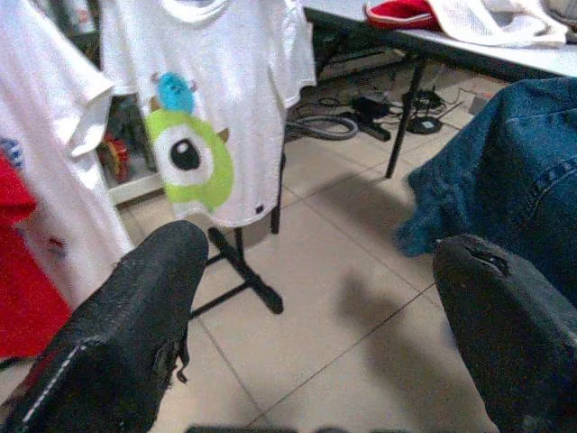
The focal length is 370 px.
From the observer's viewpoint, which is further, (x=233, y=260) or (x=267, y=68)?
(x=233, y=260)

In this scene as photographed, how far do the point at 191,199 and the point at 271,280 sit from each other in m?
0.328

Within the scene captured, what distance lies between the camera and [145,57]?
2.204 ft

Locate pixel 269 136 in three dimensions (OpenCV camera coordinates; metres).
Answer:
(-0.045, -0.180, 0.804)

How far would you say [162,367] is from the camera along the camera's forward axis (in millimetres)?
73

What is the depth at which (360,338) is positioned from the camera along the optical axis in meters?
0.907

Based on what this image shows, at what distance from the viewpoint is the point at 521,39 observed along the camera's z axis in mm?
509

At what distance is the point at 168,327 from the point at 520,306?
0.069 metres

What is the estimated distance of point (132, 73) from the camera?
0.689 meters

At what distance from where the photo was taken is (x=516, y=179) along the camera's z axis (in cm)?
31.2

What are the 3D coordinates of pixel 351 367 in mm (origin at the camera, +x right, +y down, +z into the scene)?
(145, 351, 858)

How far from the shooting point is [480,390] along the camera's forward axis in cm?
7.9

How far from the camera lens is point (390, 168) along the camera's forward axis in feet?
4.525

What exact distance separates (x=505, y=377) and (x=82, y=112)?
533 millimetres

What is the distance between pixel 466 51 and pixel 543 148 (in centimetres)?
26.8

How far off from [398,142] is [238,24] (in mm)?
839

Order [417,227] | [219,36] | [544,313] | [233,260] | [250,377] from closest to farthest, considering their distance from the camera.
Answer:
[544,313] → [417,227] → [219,36] → [250,377] → [233,260]

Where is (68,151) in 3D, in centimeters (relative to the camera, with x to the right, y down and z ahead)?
(-30.1, -9.2, 49.7)

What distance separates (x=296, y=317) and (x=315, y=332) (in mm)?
64

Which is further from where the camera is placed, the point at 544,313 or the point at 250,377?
the point at 250,377

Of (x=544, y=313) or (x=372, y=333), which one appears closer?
(x=544, y=313)

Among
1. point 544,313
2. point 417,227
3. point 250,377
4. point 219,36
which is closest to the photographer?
point 544,313

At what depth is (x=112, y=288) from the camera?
6.7cm
